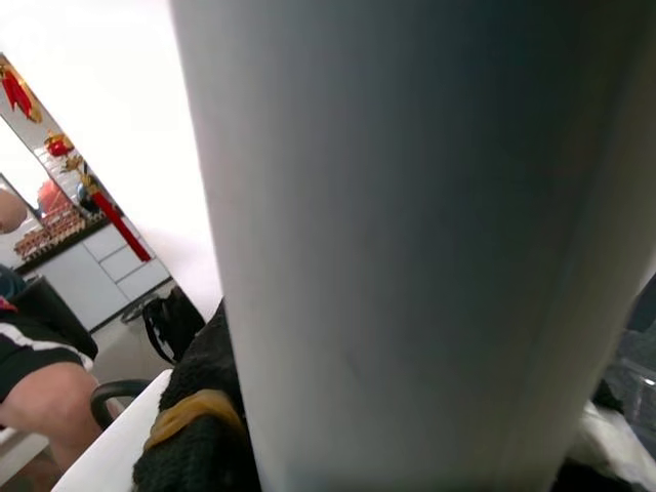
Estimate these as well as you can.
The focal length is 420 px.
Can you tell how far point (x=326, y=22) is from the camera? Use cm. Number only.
4.8
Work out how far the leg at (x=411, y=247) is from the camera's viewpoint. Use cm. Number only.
5.4
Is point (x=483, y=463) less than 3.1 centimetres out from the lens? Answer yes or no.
no
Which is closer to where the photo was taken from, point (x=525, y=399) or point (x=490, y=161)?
point (x=490, y=161)
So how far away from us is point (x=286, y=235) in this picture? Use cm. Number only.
7.1
